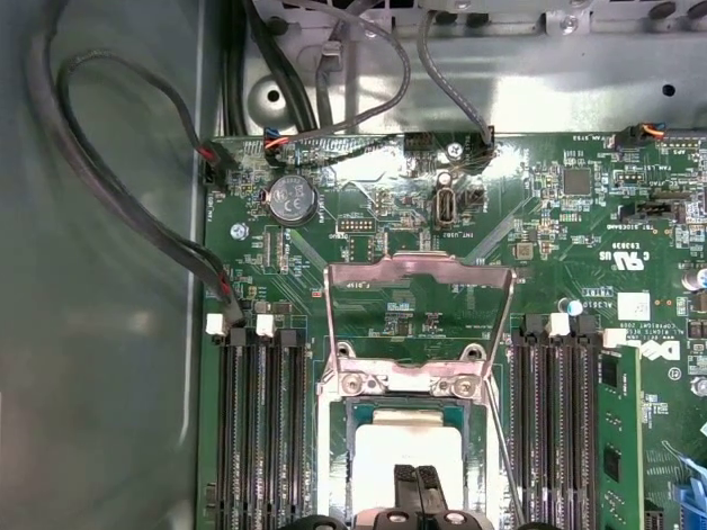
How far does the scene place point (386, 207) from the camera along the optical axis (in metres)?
0.195

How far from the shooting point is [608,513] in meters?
0.167

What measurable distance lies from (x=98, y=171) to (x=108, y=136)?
0.100 ft

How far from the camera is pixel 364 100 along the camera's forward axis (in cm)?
21.5

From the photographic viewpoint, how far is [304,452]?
0.616 feet

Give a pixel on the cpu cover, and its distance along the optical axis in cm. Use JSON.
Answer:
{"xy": [447, 266], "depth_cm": 14.0}

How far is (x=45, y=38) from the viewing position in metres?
0.103

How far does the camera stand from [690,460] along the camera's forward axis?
0.164 m

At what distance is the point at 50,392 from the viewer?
112 mm

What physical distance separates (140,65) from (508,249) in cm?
15.2

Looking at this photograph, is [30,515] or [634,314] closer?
[30,515]

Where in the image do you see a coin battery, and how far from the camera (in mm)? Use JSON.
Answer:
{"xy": [294, 198], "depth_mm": 193}

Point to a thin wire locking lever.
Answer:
[502,445]

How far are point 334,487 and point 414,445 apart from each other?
3.9cm

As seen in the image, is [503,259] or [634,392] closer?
[634,392]

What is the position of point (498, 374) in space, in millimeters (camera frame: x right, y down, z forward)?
(60, 46, 185)

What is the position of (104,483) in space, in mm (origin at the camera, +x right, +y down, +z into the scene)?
(-76, 67, 135)

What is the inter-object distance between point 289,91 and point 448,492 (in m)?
0.190

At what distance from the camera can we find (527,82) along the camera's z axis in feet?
0.686

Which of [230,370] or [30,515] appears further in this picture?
[230,370]
